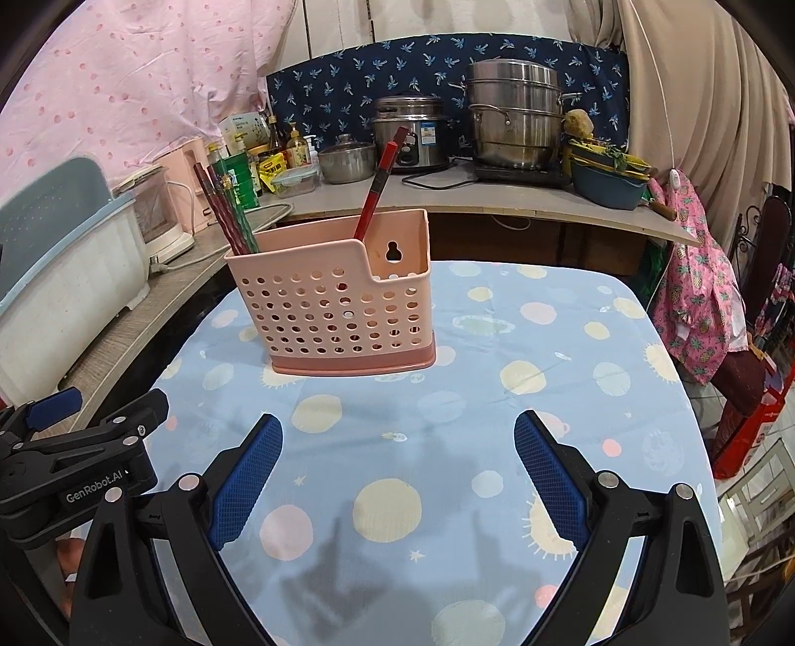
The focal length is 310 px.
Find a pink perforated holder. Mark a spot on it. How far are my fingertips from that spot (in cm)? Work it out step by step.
Where the fingertips would meet: at (402, 419), depth ≈ 12.9 cm
Pink perforated holder: at (327, 308), depth ≈ 26.8 cm
Forward = object depth - fingertip depth = 26.8 - 12.9 = 13.9 cm
Right of the fingertips ≈ -6.5 cm
Down from the fingertips ≈ -5.9 cm
Total distance = sqrt(forward^2 + right^2 + down^2) = sqrt(13.9^2 + (-6.5)^2 + (-5.9)^2) = 16.4 cm
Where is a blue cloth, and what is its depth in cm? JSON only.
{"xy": [398, 523], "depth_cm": 19.6}
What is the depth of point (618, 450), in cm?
20.6
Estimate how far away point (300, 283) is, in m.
0.252
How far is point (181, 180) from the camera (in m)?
0.537
